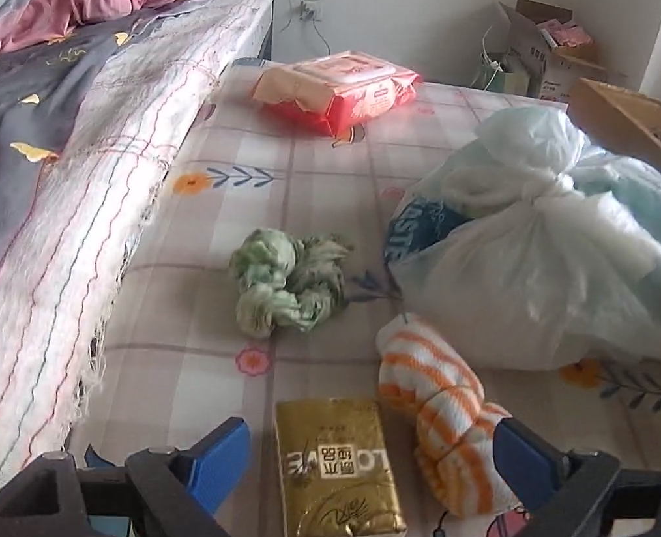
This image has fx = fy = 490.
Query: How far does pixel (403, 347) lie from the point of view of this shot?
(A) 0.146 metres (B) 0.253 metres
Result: B
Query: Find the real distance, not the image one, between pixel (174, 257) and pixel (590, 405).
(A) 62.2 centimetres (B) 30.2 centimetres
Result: B
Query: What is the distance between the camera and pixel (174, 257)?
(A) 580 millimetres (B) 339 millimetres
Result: B
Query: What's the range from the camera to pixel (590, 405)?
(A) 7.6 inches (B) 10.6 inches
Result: B
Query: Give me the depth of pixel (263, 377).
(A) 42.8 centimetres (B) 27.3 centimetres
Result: B
